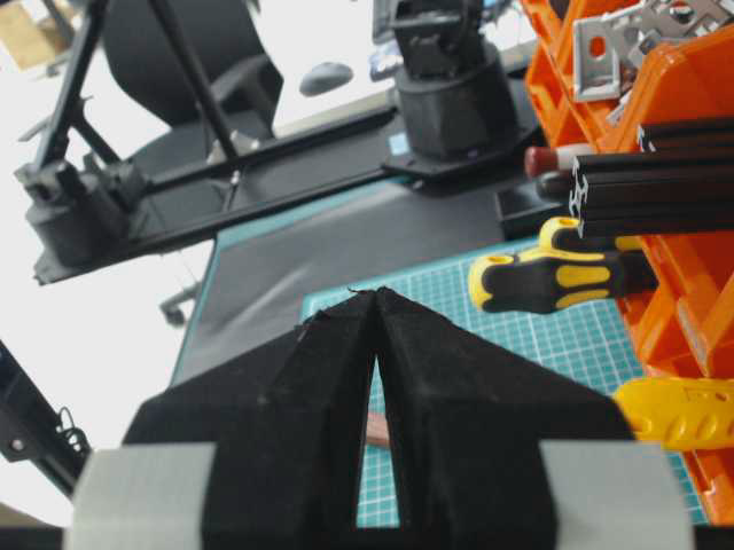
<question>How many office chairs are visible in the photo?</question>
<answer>There is one office chair visible.</answer>
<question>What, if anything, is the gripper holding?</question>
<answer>The gripper does not appear to be holding anything.</answer>
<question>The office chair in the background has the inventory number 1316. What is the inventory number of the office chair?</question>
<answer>It is 1316.</answer>
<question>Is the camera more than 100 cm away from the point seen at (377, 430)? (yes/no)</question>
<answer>No</answer>
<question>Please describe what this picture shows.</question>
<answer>The picture shows a cluttered workspace with a green gridded cutting mat, black and yellow tool handles, orange plastic racks, black stands and an office chair in the background, viewed past the dark jaws of a gripper.</answer>
